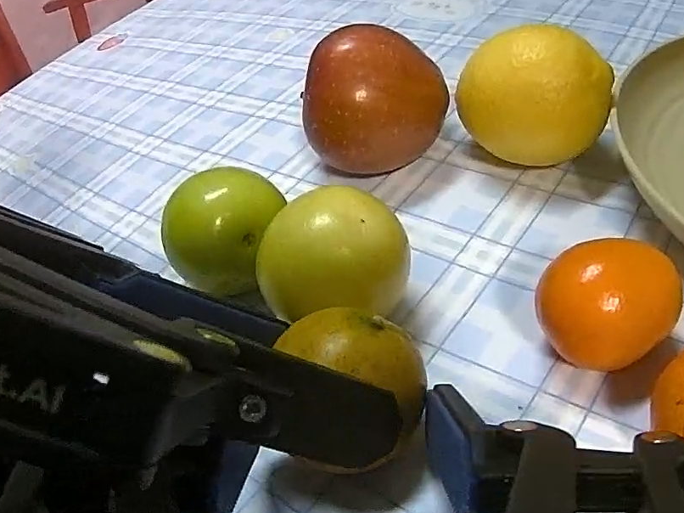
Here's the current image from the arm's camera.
Making a two-panel strip of the red apple near (374, 102) and the lemon near (535, 90) arranged as they are in the photo, which panel goes on the left, the lemon near (535, 90) or the red apple near (374, 102)?

The red apple.

On a slide of this picture viewed from its reverse side, which way from the lemon near (535, 90) is the red apple near (374, 102), right or left?

Right.

